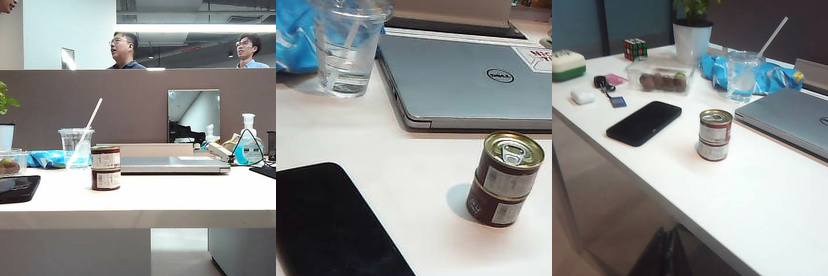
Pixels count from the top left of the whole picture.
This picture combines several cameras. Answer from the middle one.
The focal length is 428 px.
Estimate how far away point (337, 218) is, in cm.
35.6
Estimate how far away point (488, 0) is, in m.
0.827
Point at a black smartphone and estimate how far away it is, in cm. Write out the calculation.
Position in the image: (332, 244)
Endpoints: (284, 265), (377, 219)
Size in pixels = sqrt((377 - 284)^2 + (265 - 219)^2) = 104 px
Physical size ≈ 8.3 cm
Distance = focal length * physical size / size in pixels = 428 * 8.3 / 104 = 34.2 cm
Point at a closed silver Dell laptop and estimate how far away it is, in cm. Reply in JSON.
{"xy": [502, 85], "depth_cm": 58.8}
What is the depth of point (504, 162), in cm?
36.1
